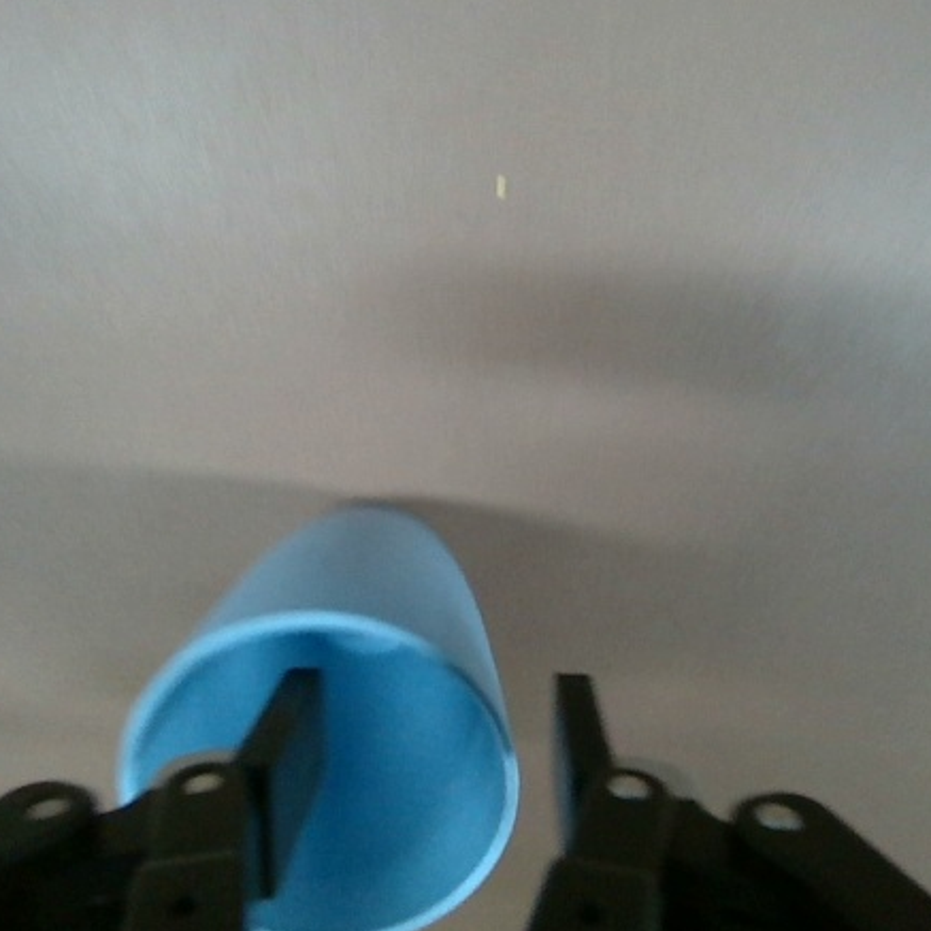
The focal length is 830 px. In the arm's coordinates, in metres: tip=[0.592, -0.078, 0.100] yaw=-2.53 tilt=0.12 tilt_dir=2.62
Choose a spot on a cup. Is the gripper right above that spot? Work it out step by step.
Cup: pixel (361, 740)
Going straight down, the gripper lands at: (439, 568)
Gap right in the picture ≈ -0.022 m
Gap up in the picture ≈ -0.033 m
Picture right, in the arm's axes = (cos(yaw), sin(yaw)) = (cos(-2.53), sin(-2.53)) = (-0.819, -0.574)
Picture up, in the arm's axes = (-sin(yaw), cos(yaw)) = (0.574, -0.819)
Move = gap right · picture right + gap up · picture up = -0.022 · (-0.819, -0.574) + (-0.033) · (0.574, -0.819) = (-0.001, 0.040) m
Target = tip + move = (0.592, -0.078) + (-0.001, 0.040) = (0.591, -0.038) m
Distance to move = √((-0.001)² + 0.040²) = 0.040 m
Lined up (within 0.02 m)? 0.040 ≥ 0.02, so no
